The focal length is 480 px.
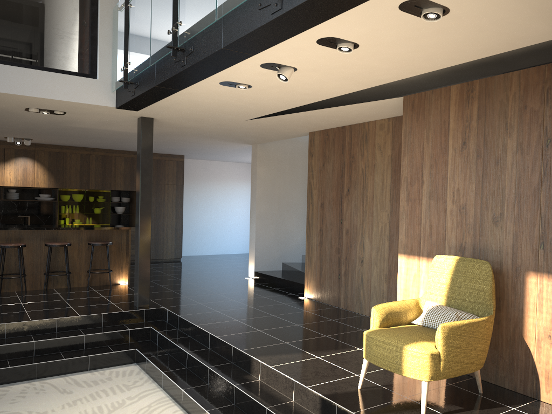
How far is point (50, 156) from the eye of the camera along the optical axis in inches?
415

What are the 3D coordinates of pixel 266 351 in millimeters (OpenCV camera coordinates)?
(-102, 1419, 4907)

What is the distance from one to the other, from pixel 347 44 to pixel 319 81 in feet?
3.62

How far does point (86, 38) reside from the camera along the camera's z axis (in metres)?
21.0

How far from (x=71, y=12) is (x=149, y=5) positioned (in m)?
21.6

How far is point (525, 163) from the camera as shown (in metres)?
3.95

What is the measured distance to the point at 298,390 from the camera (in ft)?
13.4

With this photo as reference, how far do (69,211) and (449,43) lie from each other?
9.92m

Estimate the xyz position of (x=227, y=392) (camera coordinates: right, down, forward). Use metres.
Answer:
(-0.46, 1.71, 4.57)

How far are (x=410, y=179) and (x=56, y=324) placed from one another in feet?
15.3

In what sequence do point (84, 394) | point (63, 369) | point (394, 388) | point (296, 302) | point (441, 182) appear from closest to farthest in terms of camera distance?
point (394, 388), point (441, 182), point (84, 394), point (63, 369), point (296, 302)

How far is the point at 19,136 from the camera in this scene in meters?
9.30

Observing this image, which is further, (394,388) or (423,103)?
(423,103)

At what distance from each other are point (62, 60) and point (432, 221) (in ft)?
77.1

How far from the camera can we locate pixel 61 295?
293 inches

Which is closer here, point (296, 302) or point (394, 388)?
point (394, 388)

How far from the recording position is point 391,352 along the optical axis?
3.64 m

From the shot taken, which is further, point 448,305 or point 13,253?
point 13,253

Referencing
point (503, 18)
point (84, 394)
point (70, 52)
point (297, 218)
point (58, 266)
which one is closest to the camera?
point (503, 18)

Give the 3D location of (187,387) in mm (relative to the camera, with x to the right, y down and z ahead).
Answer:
(-895, 1760, 4827)

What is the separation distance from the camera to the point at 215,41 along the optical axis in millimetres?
3685

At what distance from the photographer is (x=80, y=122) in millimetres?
7334

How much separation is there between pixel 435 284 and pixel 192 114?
388 cm
